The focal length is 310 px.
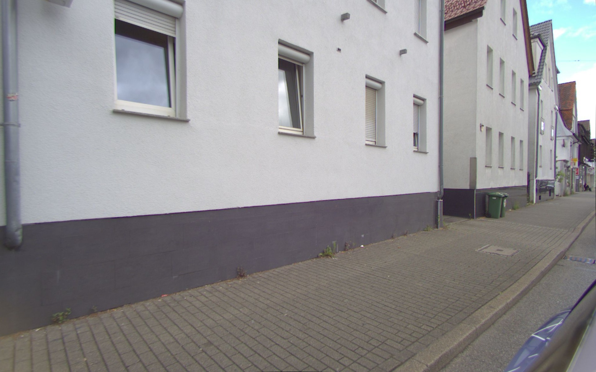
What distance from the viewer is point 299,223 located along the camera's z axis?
16.7 ft

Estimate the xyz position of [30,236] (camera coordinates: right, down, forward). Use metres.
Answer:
(-2.37, 0.47, 2.77)

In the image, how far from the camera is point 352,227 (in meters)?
6.13

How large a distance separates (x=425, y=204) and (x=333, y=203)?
3987mm

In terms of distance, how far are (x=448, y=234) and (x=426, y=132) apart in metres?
2.71

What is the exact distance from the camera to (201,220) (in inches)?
154

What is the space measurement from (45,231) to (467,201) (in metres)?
12.2

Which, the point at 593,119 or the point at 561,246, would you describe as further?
the point at 593,119

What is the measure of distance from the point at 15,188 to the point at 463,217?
12.0 meters

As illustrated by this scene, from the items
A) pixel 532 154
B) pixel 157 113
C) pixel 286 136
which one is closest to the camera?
pixel 157 113

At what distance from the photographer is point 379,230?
676 cm

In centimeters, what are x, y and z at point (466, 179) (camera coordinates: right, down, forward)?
(638, -12, 1140)

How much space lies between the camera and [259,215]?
4555 millimetres

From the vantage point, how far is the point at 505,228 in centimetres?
895

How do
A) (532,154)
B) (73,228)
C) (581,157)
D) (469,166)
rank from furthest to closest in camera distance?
(581,157) > (532,154) > (469,166) > (73,228)

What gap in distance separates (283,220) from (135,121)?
2.48m

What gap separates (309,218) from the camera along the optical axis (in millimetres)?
5276

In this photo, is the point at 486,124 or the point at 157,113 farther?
the point at 486,124

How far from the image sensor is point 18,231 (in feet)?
8.70

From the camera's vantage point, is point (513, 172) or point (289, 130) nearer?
point (289, 130)

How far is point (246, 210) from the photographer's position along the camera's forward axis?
173 inches

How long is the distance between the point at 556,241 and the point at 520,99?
1071 centimetres

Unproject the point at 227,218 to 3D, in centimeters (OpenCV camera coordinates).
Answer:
(-90, 47, 416)
